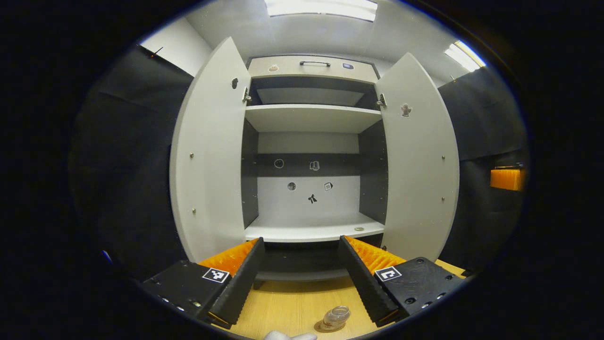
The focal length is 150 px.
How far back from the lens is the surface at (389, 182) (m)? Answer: ~0.430 metres
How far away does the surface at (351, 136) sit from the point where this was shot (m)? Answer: ~0.687 metres
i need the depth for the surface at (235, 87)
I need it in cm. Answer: ~30.6 centimetres
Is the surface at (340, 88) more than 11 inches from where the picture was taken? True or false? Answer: True
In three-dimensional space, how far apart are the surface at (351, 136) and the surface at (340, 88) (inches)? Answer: ~10.7 inches
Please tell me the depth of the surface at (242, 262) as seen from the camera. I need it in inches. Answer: ~3.6 inches
